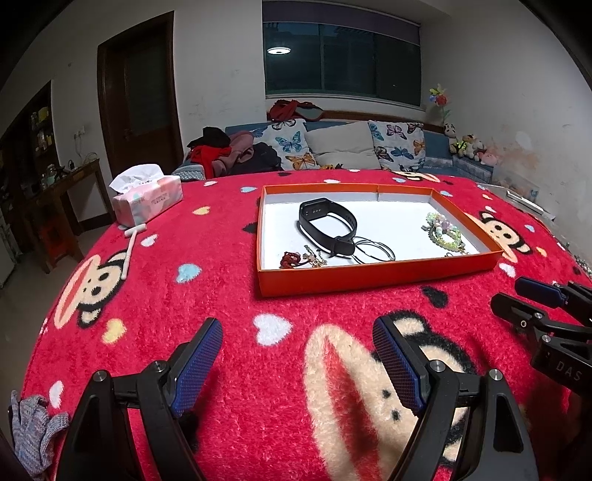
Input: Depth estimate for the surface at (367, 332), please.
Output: 16.4 cm
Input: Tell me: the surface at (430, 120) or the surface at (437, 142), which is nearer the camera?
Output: the surface at (437, 142)
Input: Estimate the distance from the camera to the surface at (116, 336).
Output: 15.3 cm
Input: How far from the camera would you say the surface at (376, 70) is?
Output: 198.4 cm
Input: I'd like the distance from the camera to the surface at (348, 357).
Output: 14.8 cm
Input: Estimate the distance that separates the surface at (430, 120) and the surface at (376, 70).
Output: 93.8 cm
